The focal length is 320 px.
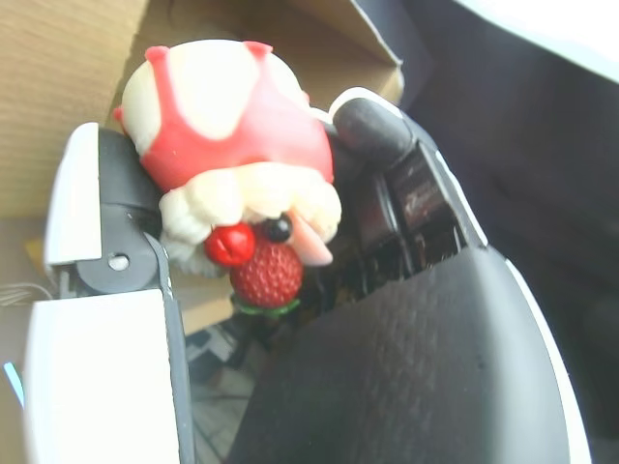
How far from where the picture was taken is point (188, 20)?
10.87 inches

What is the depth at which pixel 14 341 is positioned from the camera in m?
0.35
